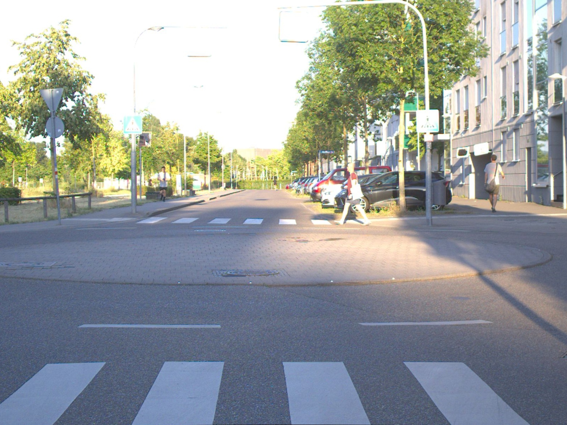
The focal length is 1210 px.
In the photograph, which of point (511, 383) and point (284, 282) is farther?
point (284, 282)

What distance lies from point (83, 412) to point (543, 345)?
5199 mm

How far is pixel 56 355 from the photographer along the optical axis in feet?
35.8

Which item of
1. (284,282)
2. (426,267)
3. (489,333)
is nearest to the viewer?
(489,333)

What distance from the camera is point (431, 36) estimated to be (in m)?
37.4

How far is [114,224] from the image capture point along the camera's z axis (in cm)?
3334

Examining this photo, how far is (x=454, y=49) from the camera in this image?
133ft

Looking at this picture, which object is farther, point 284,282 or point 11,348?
point 284,282

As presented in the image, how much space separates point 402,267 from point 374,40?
19.1m

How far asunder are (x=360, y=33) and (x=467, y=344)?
27.0 meters

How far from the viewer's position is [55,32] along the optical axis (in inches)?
1680

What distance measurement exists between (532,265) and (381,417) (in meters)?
12.0

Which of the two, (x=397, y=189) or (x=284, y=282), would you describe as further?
(x=397, y=189)

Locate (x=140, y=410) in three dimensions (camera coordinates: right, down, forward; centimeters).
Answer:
(-97, 134, 826)

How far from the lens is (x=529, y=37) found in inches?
1942

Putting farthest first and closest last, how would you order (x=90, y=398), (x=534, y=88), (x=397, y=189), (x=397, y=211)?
(x=534, y=88) > (x=397, y=189) > (x=397, y=211) > (x=90, y=398)

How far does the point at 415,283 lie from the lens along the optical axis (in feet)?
57.6

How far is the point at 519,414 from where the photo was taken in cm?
828

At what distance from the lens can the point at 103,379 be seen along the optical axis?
9.65 m

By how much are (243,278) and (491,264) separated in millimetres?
4587

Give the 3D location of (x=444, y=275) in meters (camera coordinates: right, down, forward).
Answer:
(2.41, 0.94, 18.12)

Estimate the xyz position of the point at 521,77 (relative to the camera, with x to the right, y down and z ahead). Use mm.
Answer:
(10135, -5713, 51627)

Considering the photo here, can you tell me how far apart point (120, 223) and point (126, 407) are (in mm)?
25400
